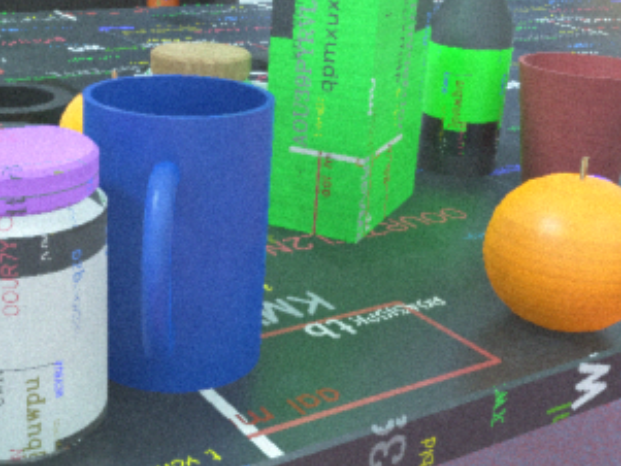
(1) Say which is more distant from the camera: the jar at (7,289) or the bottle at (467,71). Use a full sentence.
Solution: As for the jar at (7,289) and the bottle at (467,71), the farther away is the bottle.
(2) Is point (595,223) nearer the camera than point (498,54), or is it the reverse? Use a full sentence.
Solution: Comparing point (595,223) with point (498,54), the nearer to the camera is point (595,223).
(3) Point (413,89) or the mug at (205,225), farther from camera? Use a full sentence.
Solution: Comparing how far point (413,89) and the mug at (205,225) are from the camera, the farther is point (413,89).
